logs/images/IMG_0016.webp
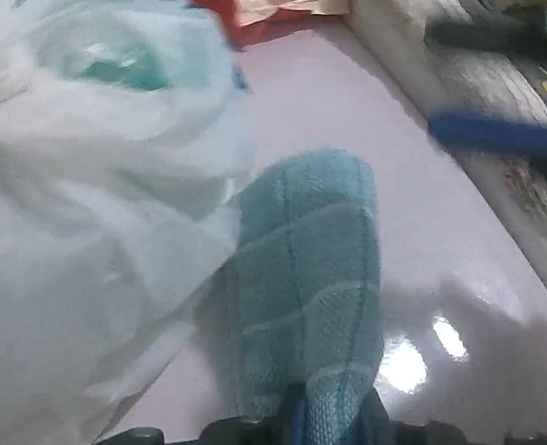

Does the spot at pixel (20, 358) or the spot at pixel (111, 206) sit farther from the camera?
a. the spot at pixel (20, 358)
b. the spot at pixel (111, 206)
b
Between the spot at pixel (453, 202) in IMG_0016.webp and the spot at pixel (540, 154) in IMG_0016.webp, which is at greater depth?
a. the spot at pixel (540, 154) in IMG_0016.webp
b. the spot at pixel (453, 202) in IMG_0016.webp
b
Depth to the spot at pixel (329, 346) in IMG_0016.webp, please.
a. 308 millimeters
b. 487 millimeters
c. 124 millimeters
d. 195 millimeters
c
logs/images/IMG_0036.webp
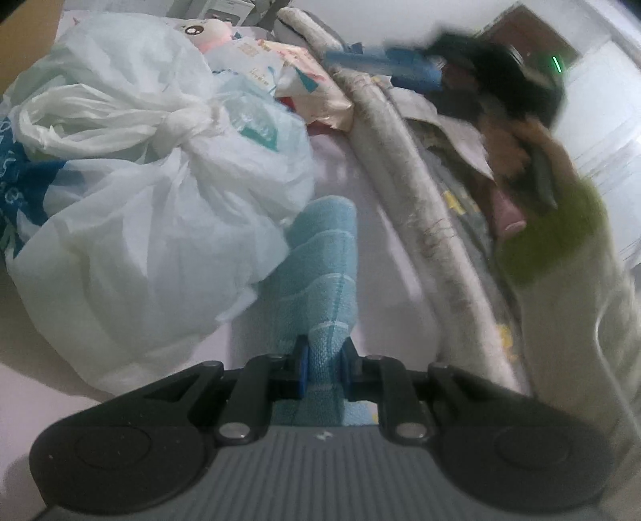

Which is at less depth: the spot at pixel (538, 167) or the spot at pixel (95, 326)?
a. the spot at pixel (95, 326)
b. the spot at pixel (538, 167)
a
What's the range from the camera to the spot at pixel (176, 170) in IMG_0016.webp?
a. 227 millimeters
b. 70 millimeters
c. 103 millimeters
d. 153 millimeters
d
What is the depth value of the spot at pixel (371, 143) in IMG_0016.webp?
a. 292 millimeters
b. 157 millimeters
a
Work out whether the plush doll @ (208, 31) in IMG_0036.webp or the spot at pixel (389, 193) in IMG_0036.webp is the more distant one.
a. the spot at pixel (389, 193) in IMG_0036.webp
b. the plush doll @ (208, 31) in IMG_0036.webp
a
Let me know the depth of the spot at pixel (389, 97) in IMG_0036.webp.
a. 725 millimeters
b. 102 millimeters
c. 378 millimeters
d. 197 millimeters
c
